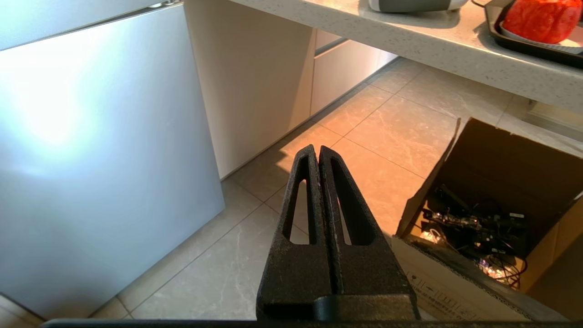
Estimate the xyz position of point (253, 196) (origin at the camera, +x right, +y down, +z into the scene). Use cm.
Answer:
(-15.7, 13.9, 123.5)

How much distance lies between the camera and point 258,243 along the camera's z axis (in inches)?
42.77

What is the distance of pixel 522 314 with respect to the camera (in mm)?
530

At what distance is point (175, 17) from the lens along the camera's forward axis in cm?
66.1

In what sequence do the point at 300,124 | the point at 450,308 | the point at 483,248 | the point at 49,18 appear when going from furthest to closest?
the point at 300,124 > the point at 483,248 > the point at 450,308 > the point at 49,18

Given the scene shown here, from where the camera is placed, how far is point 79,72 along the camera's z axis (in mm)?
568

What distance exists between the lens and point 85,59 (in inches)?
22.31

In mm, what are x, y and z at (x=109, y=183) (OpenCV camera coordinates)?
(-451, 51, 723)

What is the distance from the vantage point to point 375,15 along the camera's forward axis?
0.464 metres

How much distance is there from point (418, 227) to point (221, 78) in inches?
34.41

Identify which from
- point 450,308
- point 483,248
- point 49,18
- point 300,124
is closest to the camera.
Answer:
point 49,18

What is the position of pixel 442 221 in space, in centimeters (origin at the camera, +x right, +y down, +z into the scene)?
(54.3, 20.7, 104.1)

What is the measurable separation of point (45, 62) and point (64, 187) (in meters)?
0.271

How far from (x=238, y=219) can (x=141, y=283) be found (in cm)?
39.1

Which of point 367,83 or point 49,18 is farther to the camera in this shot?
point 367,83

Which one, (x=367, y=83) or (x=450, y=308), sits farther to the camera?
(x=367, y=83)

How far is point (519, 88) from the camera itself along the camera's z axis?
377 mm

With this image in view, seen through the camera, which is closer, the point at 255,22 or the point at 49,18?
the point at 49,18

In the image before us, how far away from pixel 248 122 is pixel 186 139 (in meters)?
0.338

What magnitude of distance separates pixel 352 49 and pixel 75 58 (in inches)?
48.26

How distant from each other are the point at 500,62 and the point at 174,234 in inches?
39.09

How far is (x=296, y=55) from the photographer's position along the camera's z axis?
116.2 cm

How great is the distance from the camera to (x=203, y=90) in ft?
2.954
